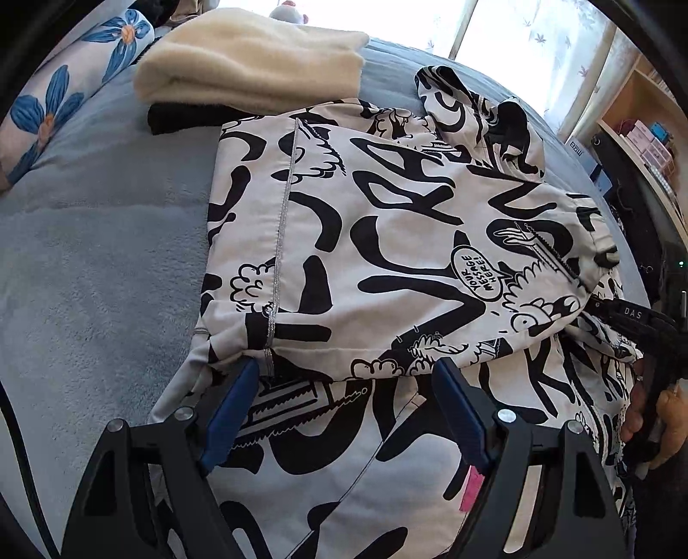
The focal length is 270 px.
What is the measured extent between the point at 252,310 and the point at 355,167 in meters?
0.143

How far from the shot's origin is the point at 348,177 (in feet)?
0.621

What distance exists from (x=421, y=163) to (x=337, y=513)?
283 mm

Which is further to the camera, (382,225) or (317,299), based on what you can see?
(382,225)

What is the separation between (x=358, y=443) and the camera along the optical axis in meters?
0.122

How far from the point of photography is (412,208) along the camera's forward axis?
0.649ft

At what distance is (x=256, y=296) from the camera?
13.0 cm

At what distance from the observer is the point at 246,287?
0.436 ft

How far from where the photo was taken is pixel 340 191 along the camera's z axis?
179 mm

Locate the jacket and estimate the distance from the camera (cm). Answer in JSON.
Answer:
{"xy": [387, 258], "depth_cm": 16.9}

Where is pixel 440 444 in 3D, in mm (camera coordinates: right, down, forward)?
(55, 85, 123)

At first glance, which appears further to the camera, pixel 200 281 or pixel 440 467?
pixel 200 281

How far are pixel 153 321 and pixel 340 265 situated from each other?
122 mm

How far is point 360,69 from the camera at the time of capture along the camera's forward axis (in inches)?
9.04

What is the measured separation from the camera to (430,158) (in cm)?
23.8

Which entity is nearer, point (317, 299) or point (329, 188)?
point (317, 299)

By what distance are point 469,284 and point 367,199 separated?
9.8 centimetres

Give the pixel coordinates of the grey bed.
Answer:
(95, 258)

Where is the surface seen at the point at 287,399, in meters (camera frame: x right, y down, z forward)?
(-0.028, 0.055, 0.126)
